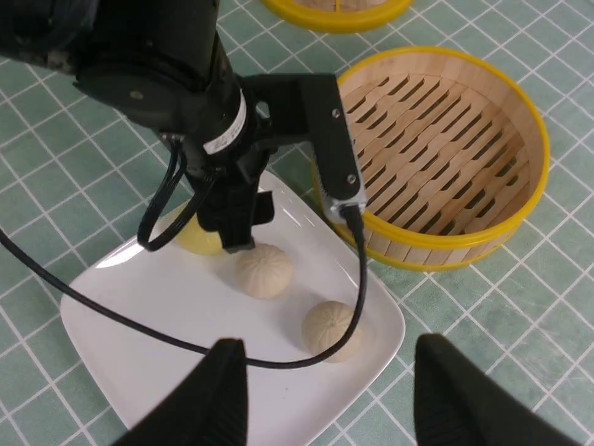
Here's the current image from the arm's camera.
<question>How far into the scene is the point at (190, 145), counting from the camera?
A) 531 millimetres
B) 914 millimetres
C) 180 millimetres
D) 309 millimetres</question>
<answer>D</answer>
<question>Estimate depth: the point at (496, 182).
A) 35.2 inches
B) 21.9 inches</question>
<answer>B</answer>
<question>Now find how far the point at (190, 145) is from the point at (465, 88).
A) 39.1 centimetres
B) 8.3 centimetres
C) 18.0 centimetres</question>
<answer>A</answer>
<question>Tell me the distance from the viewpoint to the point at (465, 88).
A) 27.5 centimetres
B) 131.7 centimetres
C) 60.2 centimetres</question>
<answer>C</answer>
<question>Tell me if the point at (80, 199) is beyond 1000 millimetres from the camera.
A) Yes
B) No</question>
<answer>B</answer>
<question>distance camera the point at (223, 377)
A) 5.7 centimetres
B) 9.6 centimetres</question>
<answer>B</answer>
